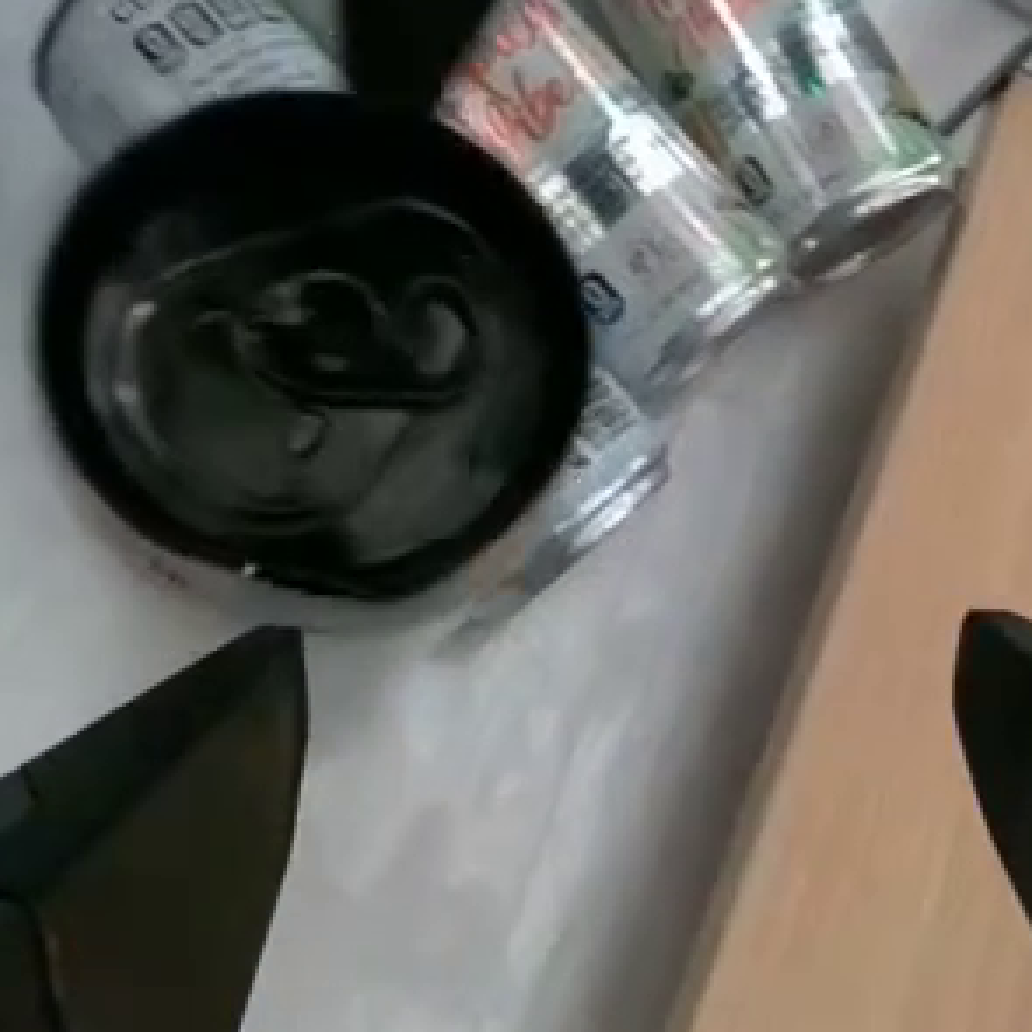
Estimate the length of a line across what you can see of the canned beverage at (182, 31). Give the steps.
True span ~ 5.3 cm
Edge pixels: (37, 76), (278, 3)
Apparent span = sqrt((278 - 37)**2 + (76 - 3)**2) = 252 px
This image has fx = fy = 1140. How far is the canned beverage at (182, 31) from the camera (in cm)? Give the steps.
Depth = focal length * true span / apparent span = 1140 * 5.3 / 252 = 24.0 cm
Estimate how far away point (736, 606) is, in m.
0.283
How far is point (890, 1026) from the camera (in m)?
0.214
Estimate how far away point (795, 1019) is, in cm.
21.1
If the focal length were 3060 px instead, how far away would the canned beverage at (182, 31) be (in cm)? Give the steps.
Depth = focal length * true span / apparent span = 3060 * 5.3 / 252 = 64.4 cm
